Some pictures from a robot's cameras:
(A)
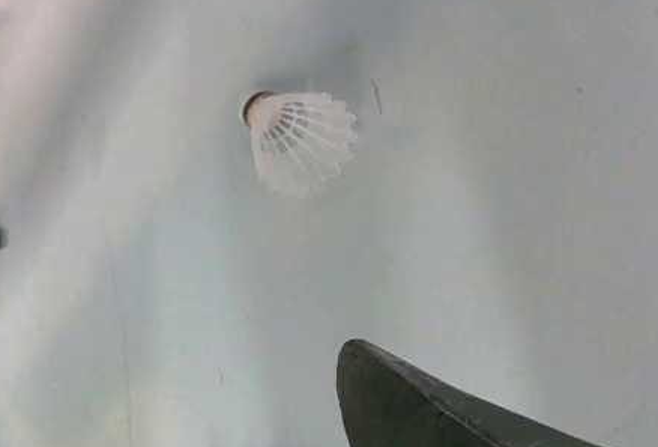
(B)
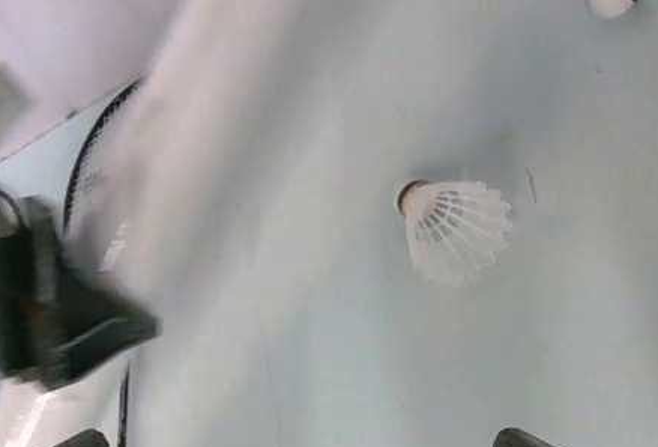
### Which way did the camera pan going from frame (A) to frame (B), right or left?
left

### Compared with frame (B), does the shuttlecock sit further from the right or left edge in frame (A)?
right

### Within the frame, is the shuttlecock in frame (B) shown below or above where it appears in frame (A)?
below

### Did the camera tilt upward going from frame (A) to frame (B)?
yes

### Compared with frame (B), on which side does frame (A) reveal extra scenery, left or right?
right

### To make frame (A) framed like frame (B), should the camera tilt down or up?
up

